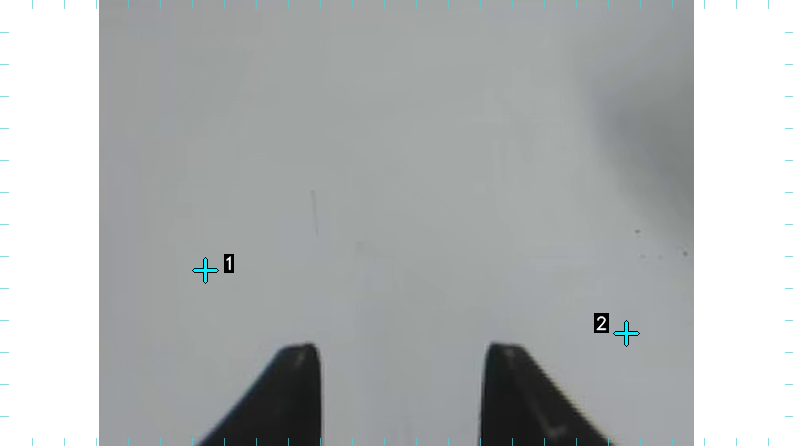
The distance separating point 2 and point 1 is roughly 23.0 cm.
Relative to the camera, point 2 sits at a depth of 41.3 cm.
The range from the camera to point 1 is 44.3 cm.
